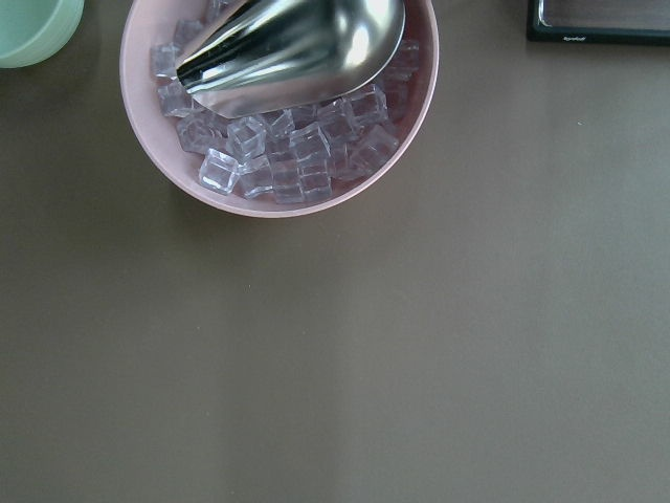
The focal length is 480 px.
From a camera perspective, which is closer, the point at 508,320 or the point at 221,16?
the point at 221,16

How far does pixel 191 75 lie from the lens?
0.336m

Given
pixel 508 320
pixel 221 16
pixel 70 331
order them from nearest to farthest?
pixel 221 16 < pixel 508 320 < pixel 70 331

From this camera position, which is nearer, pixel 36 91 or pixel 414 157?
pixel 414 157

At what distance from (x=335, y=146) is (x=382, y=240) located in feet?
0.299

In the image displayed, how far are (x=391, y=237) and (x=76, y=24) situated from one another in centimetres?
32.3

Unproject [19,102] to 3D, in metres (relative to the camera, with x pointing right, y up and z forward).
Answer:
(-0.276, 0.129, 0.420)

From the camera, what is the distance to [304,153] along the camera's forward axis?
34.7 centimetres

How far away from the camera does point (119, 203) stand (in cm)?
41.0

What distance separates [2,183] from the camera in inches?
16.45

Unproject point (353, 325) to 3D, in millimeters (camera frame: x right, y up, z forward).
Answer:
(14, -61, 391)

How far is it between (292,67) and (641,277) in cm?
30.7

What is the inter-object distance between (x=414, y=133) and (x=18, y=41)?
0.351 meters

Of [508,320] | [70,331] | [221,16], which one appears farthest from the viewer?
[70,331]

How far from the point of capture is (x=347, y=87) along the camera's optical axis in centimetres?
31.8

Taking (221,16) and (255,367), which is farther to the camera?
(255,367)

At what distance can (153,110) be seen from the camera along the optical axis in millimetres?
340

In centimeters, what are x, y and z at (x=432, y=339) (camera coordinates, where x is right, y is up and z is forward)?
(7.7, -7.1, 38.6)

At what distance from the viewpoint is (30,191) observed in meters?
0.416

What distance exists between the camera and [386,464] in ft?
1.260

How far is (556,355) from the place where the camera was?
37.9 cm

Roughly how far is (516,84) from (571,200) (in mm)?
103

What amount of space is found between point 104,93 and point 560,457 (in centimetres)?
47.8
